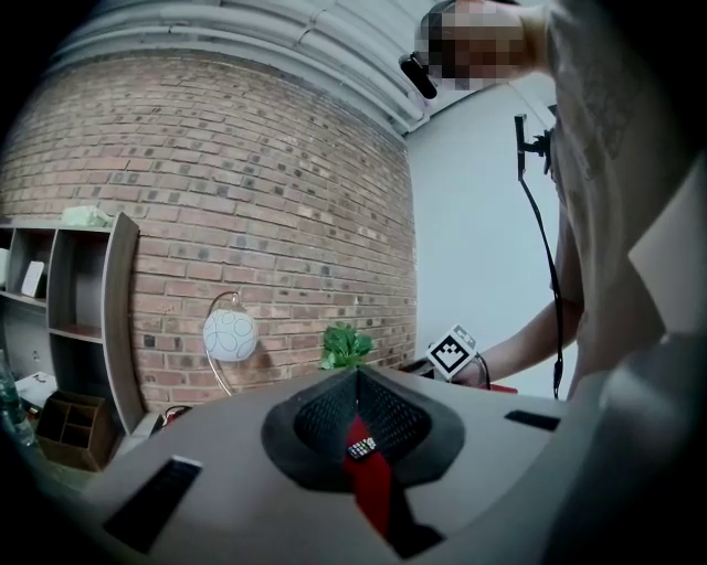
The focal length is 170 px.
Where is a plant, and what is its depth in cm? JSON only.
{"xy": [347, 345], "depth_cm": 58.6}
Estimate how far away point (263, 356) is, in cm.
52.9
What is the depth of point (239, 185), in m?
0.501
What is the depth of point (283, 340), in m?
0.579
